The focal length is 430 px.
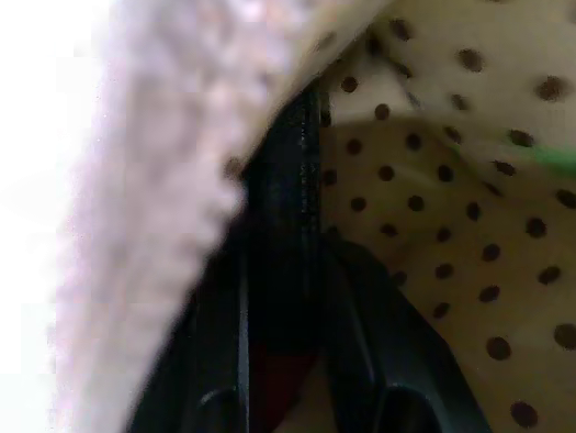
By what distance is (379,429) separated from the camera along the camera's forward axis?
0.06 metres

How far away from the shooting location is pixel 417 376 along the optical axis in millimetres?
61

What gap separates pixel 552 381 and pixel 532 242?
25mm

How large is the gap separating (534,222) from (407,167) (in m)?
0.03

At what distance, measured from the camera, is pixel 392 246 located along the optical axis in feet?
0.33

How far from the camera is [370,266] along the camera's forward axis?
77mm

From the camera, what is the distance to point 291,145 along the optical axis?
3.20 inches

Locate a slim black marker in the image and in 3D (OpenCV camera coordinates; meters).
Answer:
(286, 200), at (0.000, -0.003, 0.082)

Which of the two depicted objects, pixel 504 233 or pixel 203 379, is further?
pixel 504 233

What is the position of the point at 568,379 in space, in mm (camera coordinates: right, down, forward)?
(46, 27, 73)

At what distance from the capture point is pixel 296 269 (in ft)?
0.27

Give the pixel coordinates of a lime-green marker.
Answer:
(575, 161)

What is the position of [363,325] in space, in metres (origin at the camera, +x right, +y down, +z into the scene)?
(0.011, 0.017, 0.067)

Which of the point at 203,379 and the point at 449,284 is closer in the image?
the point at 203,379

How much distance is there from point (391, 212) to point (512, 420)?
46mm

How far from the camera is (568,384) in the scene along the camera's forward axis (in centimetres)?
7.3

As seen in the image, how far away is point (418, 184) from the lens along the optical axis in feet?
0.33

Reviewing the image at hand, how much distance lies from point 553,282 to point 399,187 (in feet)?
0.12
